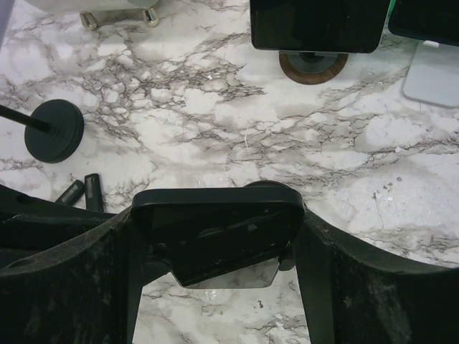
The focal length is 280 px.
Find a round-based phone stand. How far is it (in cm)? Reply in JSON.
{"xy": [308, 68], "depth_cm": 38.5}
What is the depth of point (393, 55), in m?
0.368
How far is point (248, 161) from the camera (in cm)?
39.2
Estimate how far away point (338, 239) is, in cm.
9.2
